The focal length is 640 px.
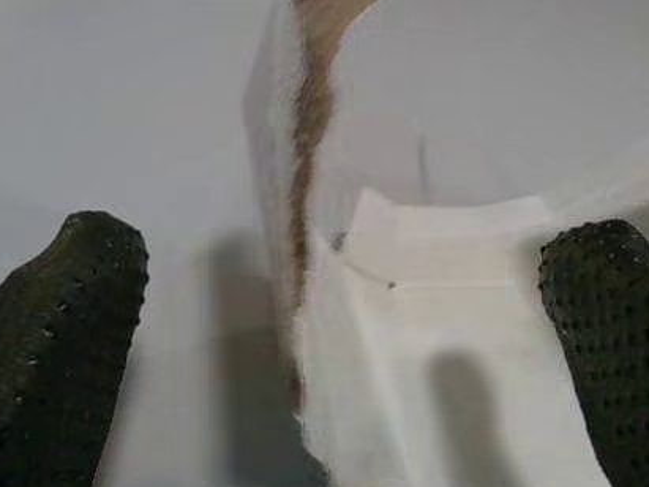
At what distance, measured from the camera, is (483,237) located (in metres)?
0.185

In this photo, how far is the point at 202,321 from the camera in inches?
5.80

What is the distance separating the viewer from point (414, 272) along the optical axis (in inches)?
6.94

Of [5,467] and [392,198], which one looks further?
[392,198]

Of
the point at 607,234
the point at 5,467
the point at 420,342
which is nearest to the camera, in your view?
the point at 5,467

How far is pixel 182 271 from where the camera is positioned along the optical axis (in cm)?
15.7

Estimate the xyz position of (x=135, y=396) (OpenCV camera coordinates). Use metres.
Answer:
(-0.038, 0.031, 0.130)

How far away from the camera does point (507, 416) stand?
0.148 meters

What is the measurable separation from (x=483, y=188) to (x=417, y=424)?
91mm

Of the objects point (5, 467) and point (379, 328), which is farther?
point (379, 328)

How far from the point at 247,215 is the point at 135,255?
0.268 feet

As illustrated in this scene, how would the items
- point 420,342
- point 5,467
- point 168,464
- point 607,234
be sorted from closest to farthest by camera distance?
point 5,467, point 607,234, point 168,464, point 420,342

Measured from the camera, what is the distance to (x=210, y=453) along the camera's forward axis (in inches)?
4.92

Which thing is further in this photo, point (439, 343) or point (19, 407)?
point (439, 343)

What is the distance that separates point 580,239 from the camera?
0.326 ft

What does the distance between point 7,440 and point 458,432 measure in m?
0.104

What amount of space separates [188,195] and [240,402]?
0.065 meters

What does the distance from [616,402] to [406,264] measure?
94mm

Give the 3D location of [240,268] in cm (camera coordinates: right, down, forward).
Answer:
(-2.1, 0.6, 16.2)

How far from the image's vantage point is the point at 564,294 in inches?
3.94

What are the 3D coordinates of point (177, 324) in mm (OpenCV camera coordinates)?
(-33, 18, 145)

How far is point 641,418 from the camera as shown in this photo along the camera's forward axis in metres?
0.079

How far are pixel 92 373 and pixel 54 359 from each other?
11mm
